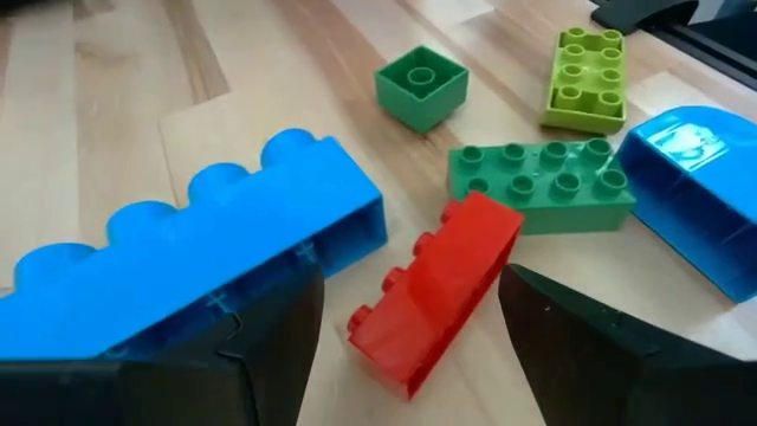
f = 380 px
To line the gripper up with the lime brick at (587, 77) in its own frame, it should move 3.4 inches to the right and 2.2 inches up.
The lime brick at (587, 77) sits 5.4 inches from the gripper's fingertips.
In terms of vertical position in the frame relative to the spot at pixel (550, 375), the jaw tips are further up.
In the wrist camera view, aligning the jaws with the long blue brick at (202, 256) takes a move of 2.7 inches to the left and 0.0 inches up.
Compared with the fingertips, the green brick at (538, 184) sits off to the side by 1.9 inches to the right.
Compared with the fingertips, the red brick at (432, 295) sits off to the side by 0.2 inches to the right.
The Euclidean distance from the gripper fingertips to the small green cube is 4.3 inches.
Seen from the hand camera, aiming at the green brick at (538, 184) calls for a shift up.
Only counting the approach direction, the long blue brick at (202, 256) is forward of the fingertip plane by 0.6 inches.
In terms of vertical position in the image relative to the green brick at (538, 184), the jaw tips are further down.
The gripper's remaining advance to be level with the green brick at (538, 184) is 1.6 inches.
